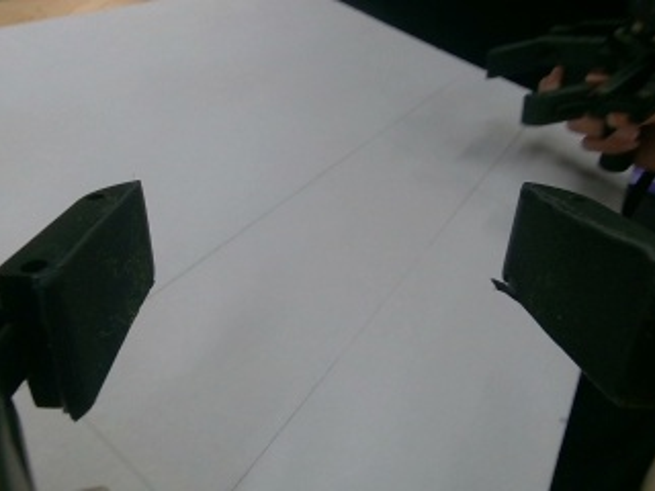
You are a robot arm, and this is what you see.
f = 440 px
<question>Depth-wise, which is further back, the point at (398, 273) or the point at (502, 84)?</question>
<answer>The point at (502, 84) is further away.</answer>
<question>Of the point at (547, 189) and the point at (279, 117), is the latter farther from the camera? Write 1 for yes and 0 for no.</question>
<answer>1</answer>
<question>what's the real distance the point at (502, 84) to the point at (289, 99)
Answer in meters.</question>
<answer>I get 0.295 m.</answer>
